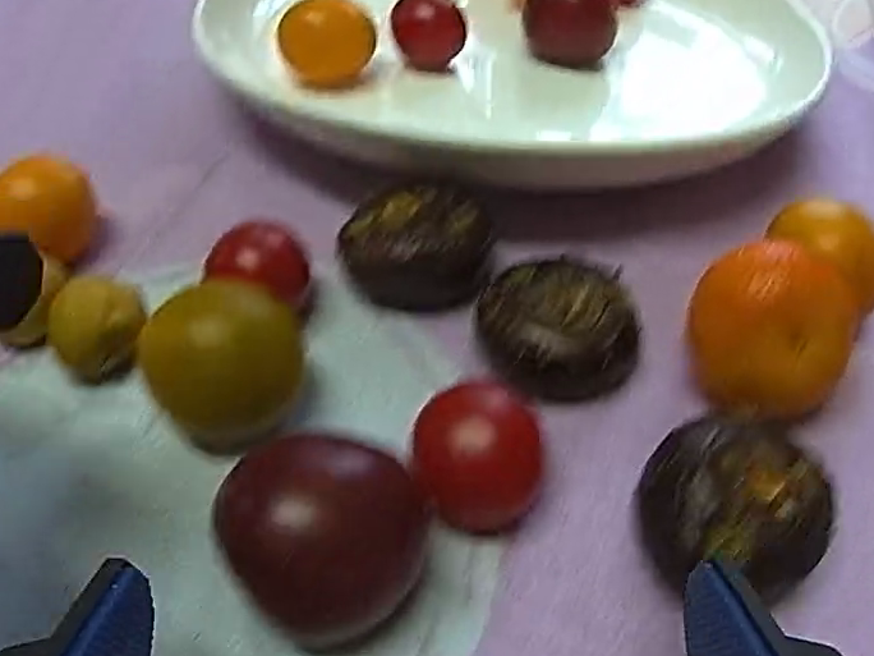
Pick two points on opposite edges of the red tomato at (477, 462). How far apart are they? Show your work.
Physical span ≈ 3.2 cm
Endpoints: (477, 380), (477, 532)
Span in the image = 532 − 380 = 152 px
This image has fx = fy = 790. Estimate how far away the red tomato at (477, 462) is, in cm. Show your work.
Depth = focal length × physical span ÷ span in the image = 790 × 3.2 ÷ 152 = 16.6 cm
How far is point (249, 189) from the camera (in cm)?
25.6
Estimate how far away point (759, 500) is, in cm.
14.8
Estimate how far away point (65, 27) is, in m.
0.36
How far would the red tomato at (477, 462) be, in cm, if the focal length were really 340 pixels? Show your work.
Depth = focal length × physical span ÷ span in the image = 340 × 3.2 ÷ 152 = 7.2 cm
